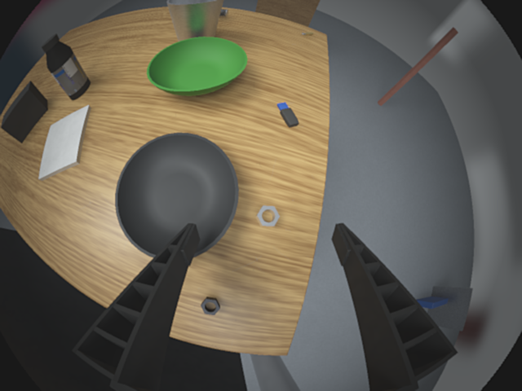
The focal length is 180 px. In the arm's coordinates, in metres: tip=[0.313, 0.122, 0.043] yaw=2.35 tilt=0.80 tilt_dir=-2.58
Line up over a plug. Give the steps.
Plug: at (288, 115)
Spot straight below the gripper: (256, 235)
Offset right in the image ≈ 0.038 m
Offset up in the image ≈ 0.142 m
Image right, in the arm's axes = (cos(yaw), sin(yaw)) = (cos(2.35), sin(2.35)) = (-0.703, 0.711)
Image up, in the arm's axes = (-sin(yaw), cos(yaw)) = (-0.711, -0.703)
Move = offset right * image right + offset up * image up = 0.038 * (-0.703, 0.711) + 0.142 * (-0.711, -0.703) = (-0.128, -0.073) m
Target = tip + move = (0.313, 0.122) + (-0.128, -0.073) = (0.185, 0.049) m
Length of the move = sqrt((-0.128)^2 + (-0.073)^2) = 0.147 m
Lined up before moving (within 0.02 m)? 0.147 >= 0.02, so no
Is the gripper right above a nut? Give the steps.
Nut: at (272, 212)
Spot straight below the gripper: (256, 235)
Offset right in the image ≈ 0.015 m
Offset up in the image ≈ 0.023 m
Image right, in the arm's axes = (cos(yaw), sin(yaw)) = (cos(2.35), sin(2.35)) = (-0.703, 0.711)
Image up, in the arm's axes = (-sin(yaw), cos(yaw)) = (-0.711, -0.703)
Move = offset right * image right + offset up * image up = 0.015 * (-0.703, 0.711) + 0.023 * (-0.711, -0.703) = (-0.027, -0.006) m
Target = tip + move = (0.313, 0.122) + (-0.027, -0.006) = (0.286, 0.116) m
Length of the move = sqrt((-0.027)^2 + (-0.006)^2) = 0.028 m
Lined up (within 0.02 m)? 0.028 >= 0.02, so no
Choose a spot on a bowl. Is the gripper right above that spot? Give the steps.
Bowl: at (176, 192)
Spot straight below the gripper: (256, 235)
Offset right in the image ≈ -0.080 m
Offset up in the image ≈ 0.038 m
Image right, in the arm's axes = (cos(yaw), sin(yaw)) = (cos(2.35), sin(2.35)) = (-0.703, 0.711)
Image up, in the arm's axes = (-sin(yaw), cos(yaw)) = (-0.711, -0.703)
Move = offset right * image right + offset up * image up = -0.080 * (-0.703, 0.711) + 0.038 * (-0.711, -0.703) = (0.029, -0.084) m
Target = tip + move = (0.313, 0.122) + (0.029, -0.084) = (0.342, 0.038) m
Length of the move = sqrt(0.029^2 + (-0.084)^2) = 0.089 m
Lined up (within 0.02 m)? 0.089 >= 0.02, so no
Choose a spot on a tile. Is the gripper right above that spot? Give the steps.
Tile: at (67, 143)
Spot straight below the gripper: (256, 235)
Offset right in the image ≈ -0.272 m
Offset up in the image ≈ 0.100 m
Image right, in the arm's axes = (cos(yaw), sin(yaw)) = (cos(2.35), sin(2.35)) = (-0.703, 0.711)
Image up, in the arm's axes = (-sin(yaw), cos(yaw)) = (-0.711, -0.703)
Move = offset right * image right + offset up * image up = -0.272 * (-0.703, 0.711) + 0.100 * (-0.711, -0.703) = (0.120, -0.264) m
Target = tip + move = (0.313, 0.122) + (0.120, -0.264) = (0.433, -0.142) m
Length of the move = sqrt(0.120^2 + (-0.264)^2) = 0.290 m
Lined up (within 0.02 m)? 0.290 >= 0.02, so no
